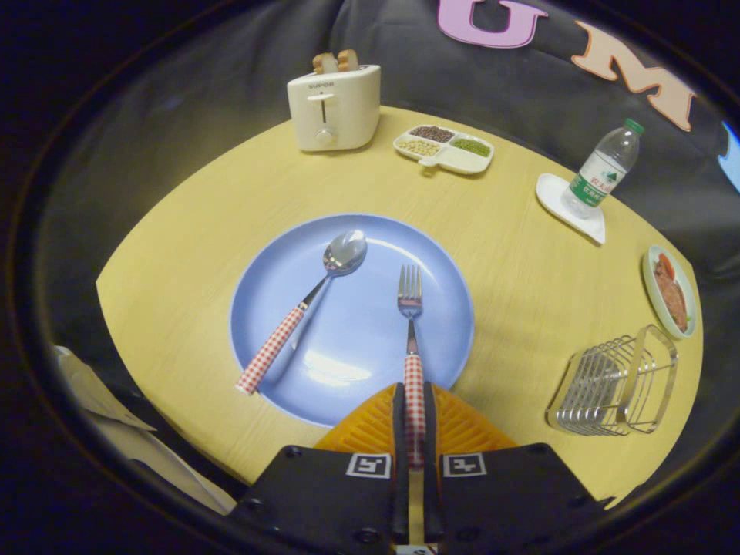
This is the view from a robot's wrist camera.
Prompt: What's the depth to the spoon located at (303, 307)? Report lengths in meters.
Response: 0.212 meters

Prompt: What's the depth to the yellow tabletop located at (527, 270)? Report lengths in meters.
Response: 0.250 meters

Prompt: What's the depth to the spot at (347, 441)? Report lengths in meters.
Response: 0.081 meters

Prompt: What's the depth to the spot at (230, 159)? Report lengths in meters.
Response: 0.411 meters

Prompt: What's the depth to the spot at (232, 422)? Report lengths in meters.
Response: 0.188 meters

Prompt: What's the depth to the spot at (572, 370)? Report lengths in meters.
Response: 0.170 meters

